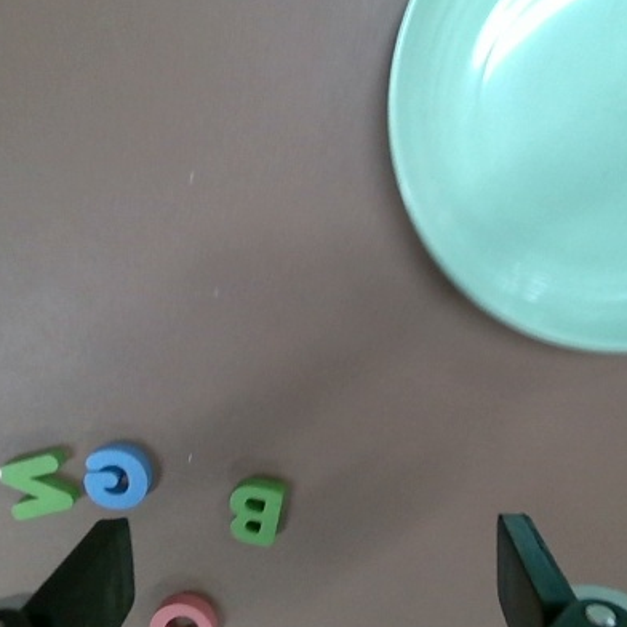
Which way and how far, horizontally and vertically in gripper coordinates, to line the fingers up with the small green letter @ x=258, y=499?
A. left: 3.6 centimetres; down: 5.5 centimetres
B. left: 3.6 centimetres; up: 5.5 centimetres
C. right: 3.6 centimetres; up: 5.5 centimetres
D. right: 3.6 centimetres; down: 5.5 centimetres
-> A. left: 3.6 centimetres; down: 5.5 centimetres
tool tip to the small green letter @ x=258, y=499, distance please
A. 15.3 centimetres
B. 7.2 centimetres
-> A. 15.3 centimetres
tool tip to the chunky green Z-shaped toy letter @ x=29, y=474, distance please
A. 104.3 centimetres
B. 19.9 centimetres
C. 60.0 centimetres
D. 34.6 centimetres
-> B. 19.9 centimetres
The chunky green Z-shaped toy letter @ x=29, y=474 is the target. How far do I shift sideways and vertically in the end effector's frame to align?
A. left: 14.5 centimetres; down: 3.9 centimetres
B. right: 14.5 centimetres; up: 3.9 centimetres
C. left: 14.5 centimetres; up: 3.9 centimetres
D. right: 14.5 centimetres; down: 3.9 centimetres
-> A. left: 14.5 centimetres; down: 3.9 centimetres
